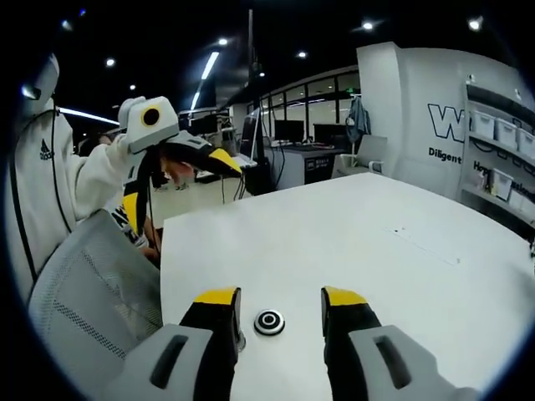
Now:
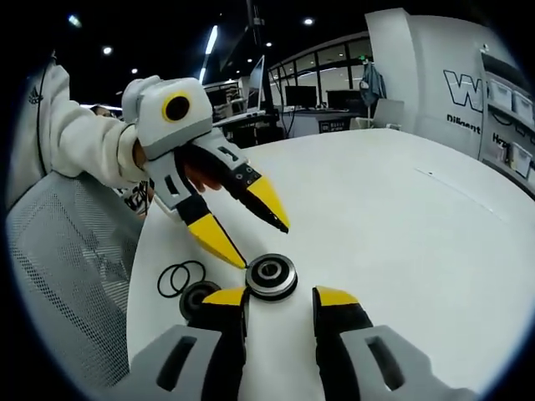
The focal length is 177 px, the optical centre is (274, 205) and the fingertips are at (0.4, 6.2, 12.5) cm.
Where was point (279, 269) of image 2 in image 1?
[274, 319]
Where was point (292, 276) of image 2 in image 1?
[282, 322]
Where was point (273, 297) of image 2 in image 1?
[270, 334]
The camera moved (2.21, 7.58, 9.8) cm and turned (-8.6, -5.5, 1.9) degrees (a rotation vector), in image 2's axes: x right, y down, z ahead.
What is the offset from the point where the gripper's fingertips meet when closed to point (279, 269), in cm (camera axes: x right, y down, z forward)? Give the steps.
In image 1: (274, 319)
Lens distortion: too large to triangulate
Depth ≈ 13.6 cm
Right of the camera ≈ 0.4 cm
Down from the camera ≈ 5.2 cm
Offset = (right, down, depth) − fingertips = (0.4, 5.2, 13.6) − (0.4, 6.2, 12.5) = (0.0, -1.0, 1.1) cm
If I closed now, would that point be between the fingertips? maybe
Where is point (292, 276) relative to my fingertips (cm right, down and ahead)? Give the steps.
In image 1: (282, 322)
Lens distortion: too large to triangulate
Depth ≈ 13.1 cm
Right of the camera ≈ 1.4 cm
Down from the camera ≈ 5.6 cm
Offset = (right, down, depth) − fingertips = (1.4, 5.6, 13.1) − (0.4, 6.2, 12.5) = (1.0, -0.6, 0.6) cm
If I closed now, would that point be between the fingertips? maybe
